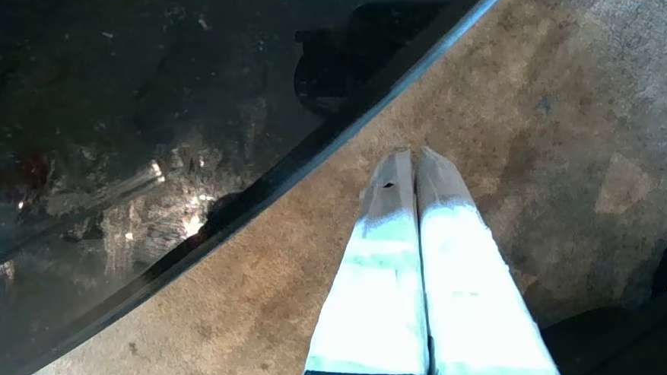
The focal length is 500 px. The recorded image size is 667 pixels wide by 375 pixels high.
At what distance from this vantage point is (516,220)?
52.7 centimetres

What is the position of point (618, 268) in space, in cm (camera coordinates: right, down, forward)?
(31.8, 9.0, 52.7)

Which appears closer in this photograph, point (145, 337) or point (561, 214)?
point (561, 214)

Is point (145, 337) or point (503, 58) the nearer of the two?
point (503, 58)

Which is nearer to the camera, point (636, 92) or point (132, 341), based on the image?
point (636, 92)

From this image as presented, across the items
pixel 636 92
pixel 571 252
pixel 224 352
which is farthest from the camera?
pixel 224 352

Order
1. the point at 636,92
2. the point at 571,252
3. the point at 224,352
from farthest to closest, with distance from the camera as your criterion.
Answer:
the point at 224,352 > the point at 571,252 > the point at 636,92

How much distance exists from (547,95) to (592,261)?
0.631ft

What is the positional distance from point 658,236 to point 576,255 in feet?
0.293

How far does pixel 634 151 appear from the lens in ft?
1.631

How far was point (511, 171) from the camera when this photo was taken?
0.515 metres

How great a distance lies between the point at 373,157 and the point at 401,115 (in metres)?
0.053

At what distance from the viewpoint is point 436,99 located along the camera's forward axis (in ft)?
1.659

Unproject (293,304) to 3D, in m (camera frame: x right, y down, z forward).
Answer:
(-0.045, 0.134, 0.568)

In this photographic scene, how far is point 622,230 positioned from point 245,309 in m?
0.431

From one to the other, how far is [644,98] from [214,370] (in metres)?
0.565

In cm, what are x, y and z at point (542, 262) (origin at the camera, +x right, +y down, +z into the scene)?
(23.3, 8.4, 53.5)

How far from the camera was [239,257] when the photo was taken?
56.1 cm

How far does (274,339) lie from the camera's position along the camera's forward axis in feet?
1.903

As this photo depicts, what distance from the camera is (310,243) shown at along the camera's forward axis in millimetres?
551

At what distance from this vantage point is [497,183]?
519 millimetres

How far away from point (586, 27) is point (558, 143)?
0.388 ft

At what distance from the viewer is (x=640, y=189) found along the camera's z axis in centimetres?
50.5
